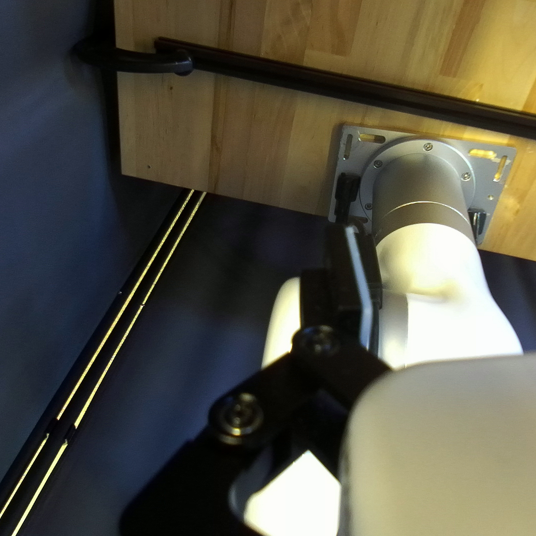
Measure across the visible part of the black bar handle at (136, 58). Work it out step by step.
Real size ≈ 11.9 cm
Edges: (72, 50), (193, 66)
Apparent size = sqrt((193 - 72)^2 + (66 - 50)^2) = 122 px
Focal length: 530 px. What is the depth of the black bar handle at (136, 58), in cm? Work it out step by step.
Depth = focal length * real size / apparent size = 530 * 11.9 / 122 = 51.7 cm
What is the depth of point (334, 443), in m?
0.11
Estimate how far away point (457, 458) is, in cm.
6.6
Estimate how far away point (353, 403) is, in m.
0.09
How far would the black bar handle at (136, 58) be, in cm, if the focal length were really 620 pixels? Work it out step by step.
Depth = focal length * real size / apparent size = 620 * 11.9 / 122 = 60.5 cm
